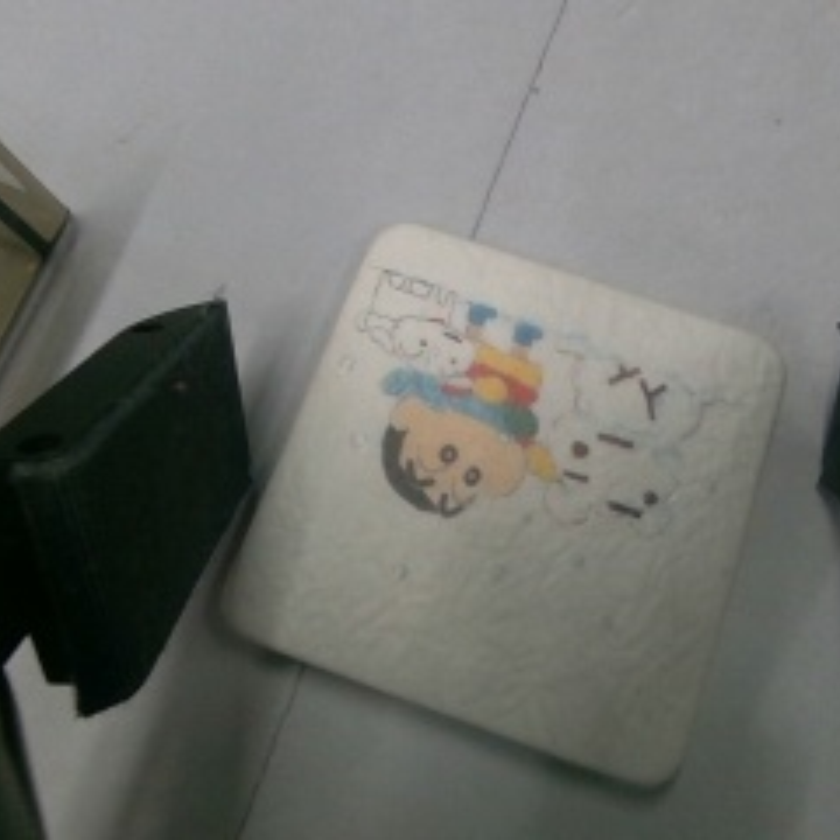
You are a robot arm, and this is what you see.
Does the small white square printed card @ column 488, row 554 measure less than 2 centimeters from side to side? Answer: no
